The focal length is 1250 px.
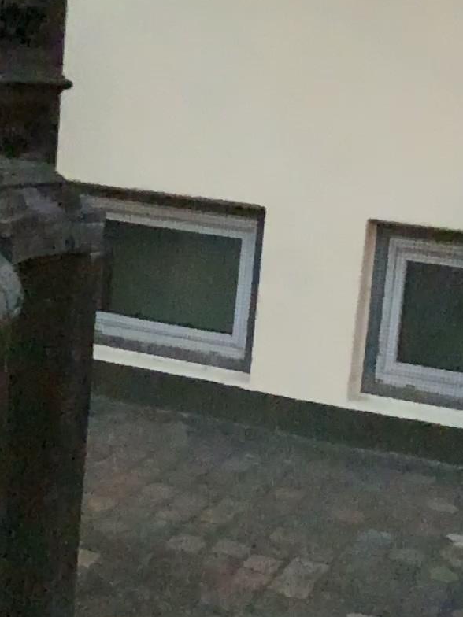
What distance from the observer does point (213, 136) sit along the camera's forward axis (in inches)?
152

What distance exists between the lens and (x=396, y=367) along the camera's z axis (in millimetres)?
3857

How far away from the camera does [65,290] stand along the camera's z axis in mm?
1527

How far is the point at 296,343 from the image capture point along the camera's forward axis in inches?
153

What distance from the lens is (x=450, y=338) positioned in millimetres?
3815

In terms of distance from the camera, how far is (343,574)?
2.92m

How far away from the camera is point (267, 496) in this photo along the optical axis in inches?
132

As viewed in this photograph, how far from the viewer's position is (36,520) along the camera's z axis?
156 centimetres

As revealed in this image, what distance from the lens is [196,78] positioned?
3.86 metres
